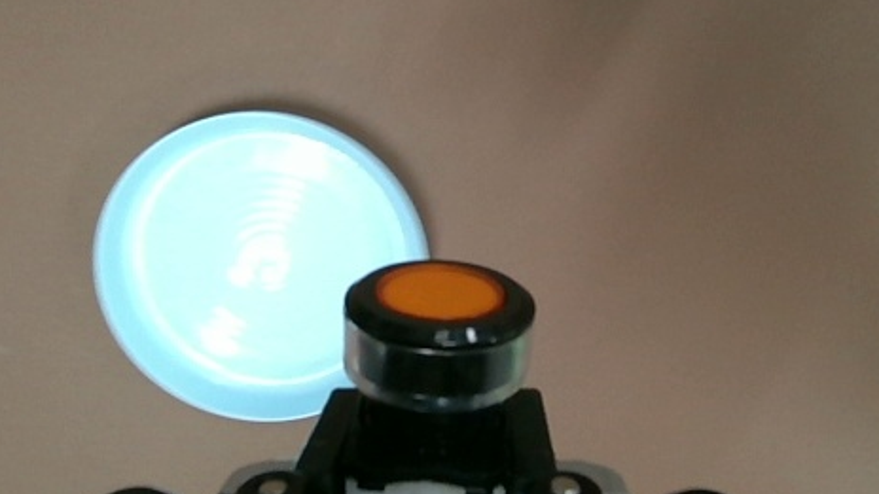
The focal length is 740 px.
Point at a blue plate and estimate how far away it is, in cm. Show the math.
Position in the image: (260, 264)
Opposite edges: (163, 387), (331, 128)
Span in pixels = √((331 - 163)² + (387 - 128)²) = 309 px
Real span ≈ 18.2 cm
Distance = focal length · real span / span in pixels = 740 · 18.2 / 309 = 43.6 cm
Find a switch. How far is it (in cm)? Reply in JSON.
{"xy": [438, 334], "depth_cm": 12.7}
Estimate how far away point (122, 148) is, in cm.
41.3
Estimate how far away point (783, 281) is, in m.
0.454
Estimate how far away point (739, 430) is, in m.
0.476
